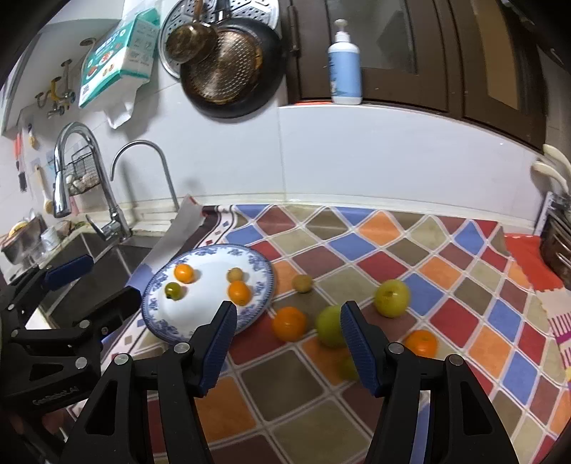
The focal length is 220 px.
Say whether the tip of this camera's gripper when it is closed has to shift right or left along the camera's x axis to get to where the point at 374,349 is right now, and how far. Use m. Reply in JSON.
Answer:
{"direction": "right", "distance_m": 0.033}

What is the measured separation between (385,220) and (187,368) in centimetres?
42.3

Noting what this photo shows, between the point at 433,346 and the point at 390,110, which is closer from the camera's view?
the point at 433,346

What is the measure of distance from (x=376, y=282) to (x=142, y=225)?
0.643 metres

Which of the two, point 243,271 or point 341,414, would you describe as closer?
point 341,414

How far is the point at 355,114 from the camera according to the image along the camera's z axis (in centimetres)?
34.0

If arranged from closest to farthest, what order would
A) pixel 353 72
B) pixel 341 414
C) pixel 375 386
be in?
pixel 375 386
pixel 341 414
pixel 353 72

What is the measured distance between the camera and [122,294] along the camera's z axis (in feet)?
0.326

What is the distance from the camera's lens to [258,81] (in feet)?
0.998

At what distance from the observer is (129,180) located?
533 mm

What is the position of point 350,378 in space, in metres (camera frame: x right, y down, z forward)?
(0.064, 0.136, 0.189)

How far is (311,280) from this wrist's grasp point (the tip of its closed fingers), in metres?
0.177

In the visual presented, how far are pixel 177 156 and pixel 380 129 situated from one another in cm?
46.2

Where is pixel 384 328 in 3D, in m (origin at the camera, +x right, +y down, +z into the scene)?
(0.119, 0.104, 0.244)

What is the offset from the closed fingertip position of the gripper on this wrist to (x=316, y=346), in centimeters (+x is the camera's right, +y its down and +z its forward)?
(3.1, 8.1, 10.7)

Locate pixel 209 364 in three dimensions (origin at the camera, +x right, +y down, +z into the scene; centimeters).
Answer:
(-3.0, 4.5, 7.1)

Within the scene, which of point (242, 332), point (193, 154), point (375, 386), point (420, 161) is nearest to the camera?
point (375, 386)

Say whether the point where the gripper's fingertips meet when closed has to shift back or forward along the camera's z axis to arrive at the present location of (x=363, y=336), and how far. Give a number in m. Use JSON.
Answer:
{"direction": "back", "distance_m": 0.045}

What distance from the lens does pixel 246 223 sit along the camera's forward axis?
0.488m

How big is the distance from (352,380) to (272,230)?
33.4 cm

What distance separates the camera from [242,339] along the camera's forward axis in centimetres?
24.9

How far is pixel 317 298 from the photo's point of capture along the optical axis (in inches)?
11.76

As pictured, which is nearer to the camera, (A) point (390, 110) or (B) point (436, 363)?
(B) point (436, 363)

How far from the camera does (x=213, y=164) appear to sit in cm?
45.9

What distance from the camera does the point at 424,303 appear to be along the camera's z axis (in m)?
0.265

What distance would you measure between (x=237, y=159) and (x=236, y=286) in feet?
0.949

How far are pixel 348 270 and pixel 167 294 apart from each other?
0.285m
